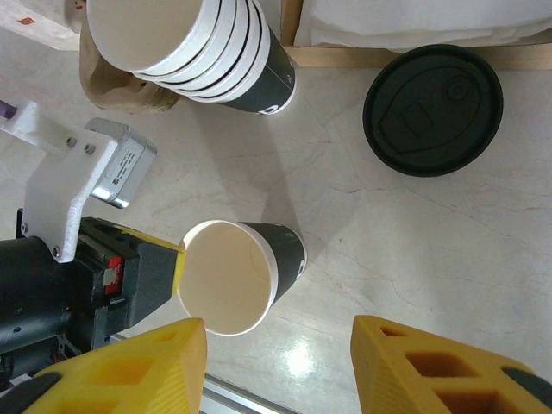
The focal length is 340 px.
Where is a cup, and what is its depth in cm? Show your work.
Position in the image: (242, 266)
Endpoints: (237, 334), (247, 223)
Size in the image = √((247 − 237)² + (334 − 223)²) = 111 px
Physical size ≈ 8.0 cm
Distance from the camera = focal length × physical size ÷ size in the image = 340 × 8.0 ÷ 111 = 24.5 cm
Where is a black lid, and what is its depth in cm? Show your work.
Position in the image: (432, 116)
Endpoints: (388, 65), (478, 155)
Size in the image = √((478 − 388)² + (155 − 65)²) = 127 px
Physical size ≈ 8.6 cm
Distance from the camera = focal length × physical size ÷ size in the image = 340 × 8.6 ÷ 127 = 23.0 cm
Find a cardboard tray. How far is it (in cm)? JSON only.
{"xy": [530, 56], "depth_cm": 23.9}
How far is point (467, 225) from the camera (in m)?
0.285
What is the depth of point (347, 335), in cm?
32.7
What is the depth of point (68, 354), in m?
0.186
